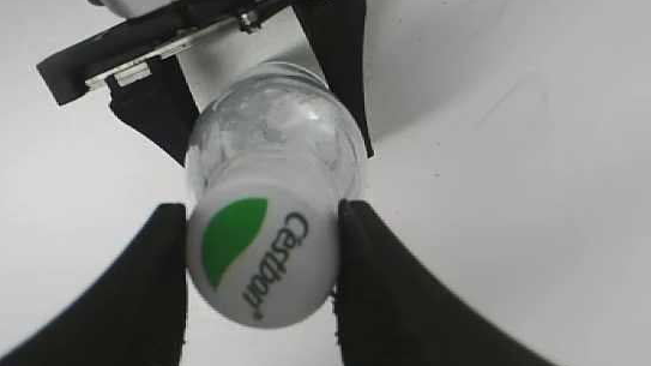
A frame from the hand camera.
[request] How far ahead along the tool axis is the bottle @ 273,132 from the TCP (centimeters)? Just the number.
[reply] 4
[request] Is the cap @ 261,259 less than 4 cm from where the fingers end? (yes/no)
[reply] yes
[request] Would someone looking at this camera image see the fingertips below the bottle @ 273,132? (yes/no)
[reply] yes
